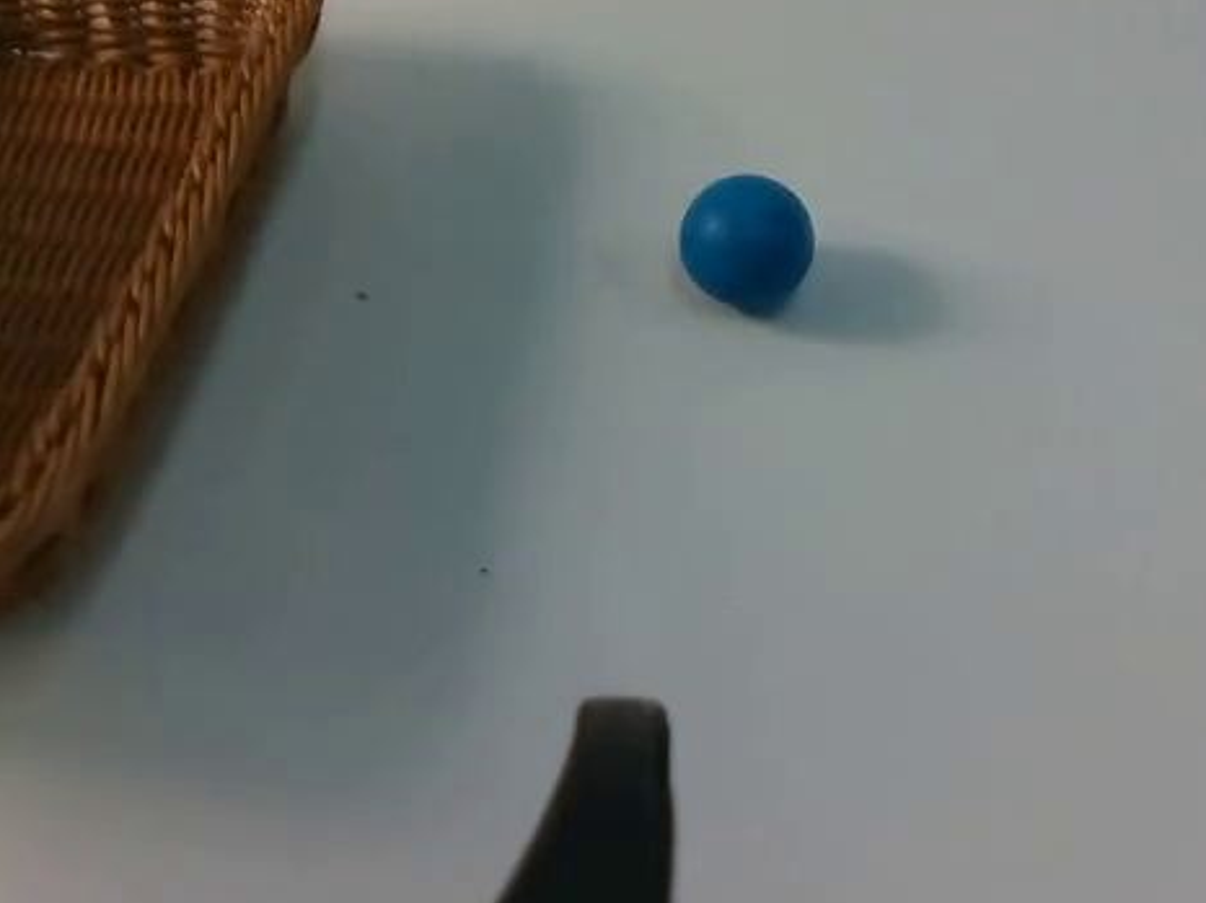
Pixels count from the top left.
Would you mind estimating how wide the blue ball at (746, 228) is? 43 millimeters
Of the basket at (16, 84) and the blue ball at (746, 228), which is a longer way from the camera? the basket
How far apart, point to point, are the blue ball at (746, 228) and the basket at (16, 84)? 291 millimeters
